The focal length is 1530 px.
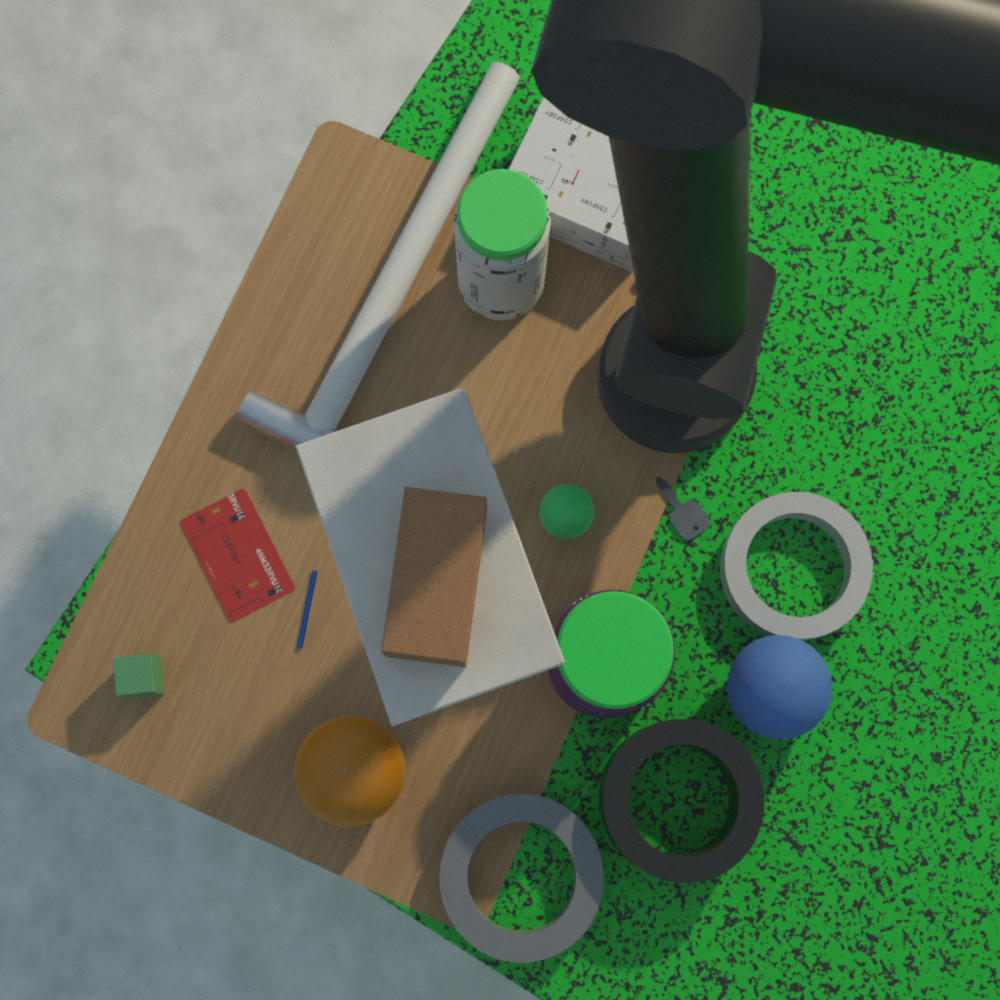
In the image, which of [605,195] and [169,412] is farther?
[169,412]

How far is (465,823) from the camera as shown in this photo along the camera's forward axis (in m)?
1.07

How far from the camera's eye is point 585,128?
113.3 centimetres

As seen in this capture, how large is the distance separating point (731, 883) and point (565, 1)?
2.283 feet

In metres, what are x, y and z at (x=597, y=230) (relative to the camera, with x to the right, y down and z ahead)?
(0.071, -0.197, 1.119)

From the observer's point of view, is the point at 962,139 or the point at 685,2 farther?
the point at 962,139

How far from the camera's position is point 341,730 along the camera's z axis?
1045 mm

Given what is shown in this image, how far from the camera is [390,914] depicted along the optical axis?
5.564 feet

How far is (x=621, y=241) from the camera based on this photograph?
3.666 ft

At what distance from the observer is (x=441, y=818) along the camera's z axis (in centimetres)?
109.4

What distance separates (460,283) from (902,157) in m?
0.36

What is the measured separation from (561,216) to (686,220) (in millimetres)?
372

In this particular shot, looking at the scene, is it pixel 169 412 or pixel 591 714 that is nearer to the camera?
pixel 591 714

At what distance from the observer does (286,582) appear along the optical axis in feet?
3.68

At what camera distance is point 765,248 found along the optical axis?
3.839 ft

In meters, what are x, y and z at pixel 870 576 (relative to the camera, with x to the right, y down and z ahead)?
(0.267, 0.055, 1.102)

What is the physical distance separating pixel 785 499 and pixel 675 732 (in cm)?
19.0
